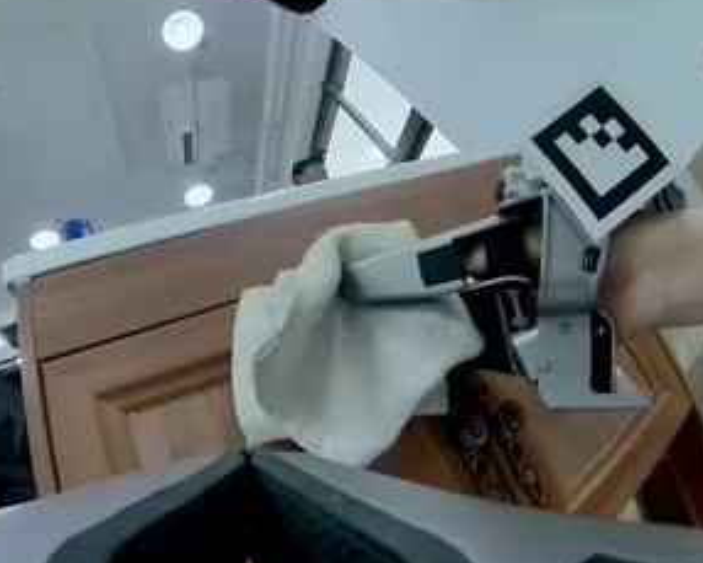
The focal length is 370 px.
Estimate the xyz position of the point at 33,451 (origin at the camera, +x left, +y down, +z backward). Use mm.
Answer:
(198, 116, -170)

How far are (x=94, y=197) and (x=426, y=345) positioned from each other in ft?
22.998

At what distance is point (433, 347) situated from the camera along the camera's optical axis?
0.720 feet

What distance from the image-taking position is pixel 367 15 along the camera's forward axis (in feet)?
11.991

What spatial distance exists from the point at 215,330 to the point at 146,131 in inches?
244.05

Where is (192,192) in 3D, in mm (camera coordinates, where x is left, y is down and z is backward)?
(3005, -1746, -6577)

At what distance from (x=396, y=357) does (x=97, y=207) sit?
23.452 feet

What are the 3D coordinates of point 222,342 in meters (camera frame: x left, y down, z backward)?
(0.090, 0.045, -0.249)

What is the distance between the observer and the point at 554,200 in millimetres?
178

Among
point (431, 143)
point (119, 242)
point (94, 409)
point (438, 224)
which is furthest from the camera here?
point (431, 143)

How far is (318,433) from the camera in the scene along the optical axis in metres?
0.211

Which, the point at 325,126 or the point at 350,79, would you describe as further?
the point at 325,126

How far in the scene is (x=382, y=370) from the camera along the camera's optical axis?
0.736ft

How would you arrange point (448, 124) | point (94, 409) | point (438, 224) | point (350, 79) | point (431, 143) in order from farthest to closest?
1. point (350, 79)
2. point (431, 143)
3. point (448, 124)
4. point (438, 224)
5. point (94, 409)

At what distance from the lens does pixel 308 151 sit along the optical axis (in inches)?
257.05

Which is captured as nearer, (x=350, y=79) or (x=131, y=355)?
(x=131, y=355)

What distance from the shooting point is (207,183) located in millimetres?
6572

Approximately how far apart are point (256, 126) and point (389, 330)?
6690 mm

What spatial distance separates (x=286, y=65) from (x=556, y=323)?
19.185 ft

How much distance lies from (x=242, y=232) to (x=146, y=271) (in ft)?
0.289

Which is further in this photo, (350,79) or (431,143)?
(350,79)

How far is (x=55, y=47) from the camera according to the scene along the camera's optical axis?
3198 mm

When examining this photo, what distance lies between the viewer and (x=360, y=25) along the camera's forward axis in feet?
12.512
